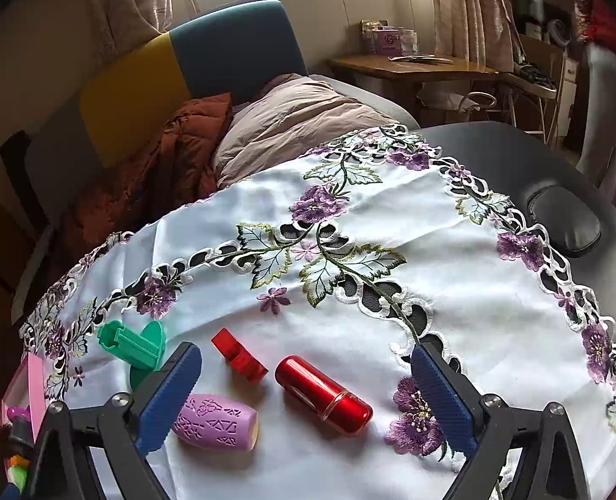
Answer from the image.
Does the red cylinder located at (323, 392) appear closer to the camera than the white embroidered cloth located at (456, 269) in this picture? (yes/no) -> Yes
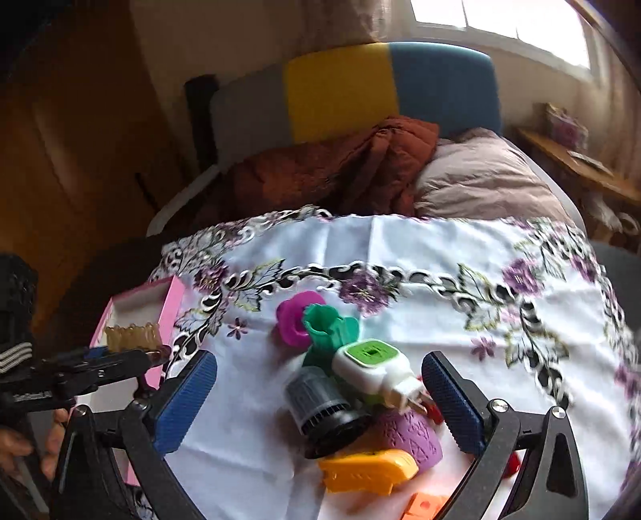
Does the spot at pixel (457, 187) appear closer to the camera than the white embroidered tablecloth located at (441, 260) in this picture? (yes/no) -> No
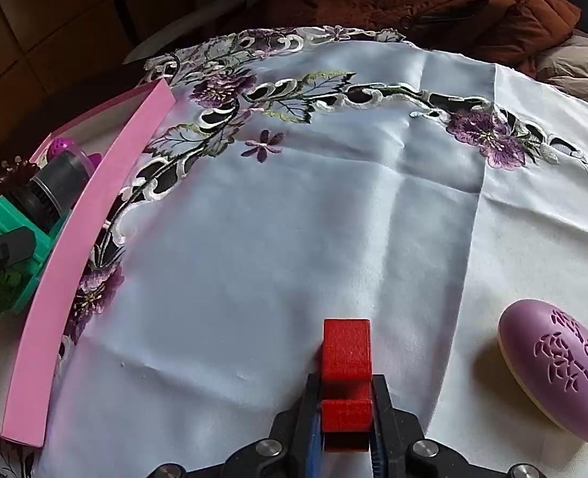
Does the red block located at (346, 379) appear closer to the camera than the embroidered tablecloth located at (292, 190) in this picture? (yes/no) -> Yes
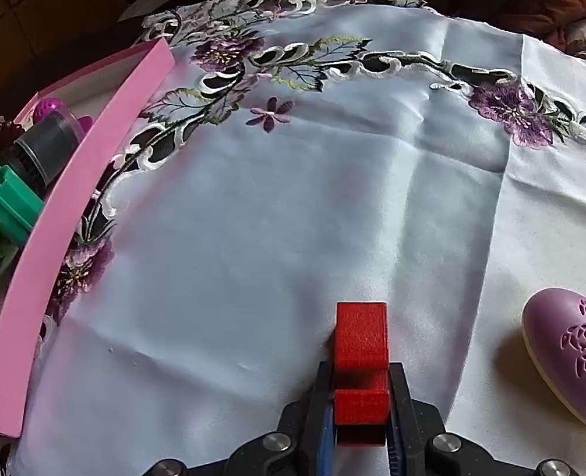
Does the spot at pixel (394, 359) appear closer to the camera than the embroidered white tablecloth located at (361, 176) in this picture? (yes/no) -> Yes
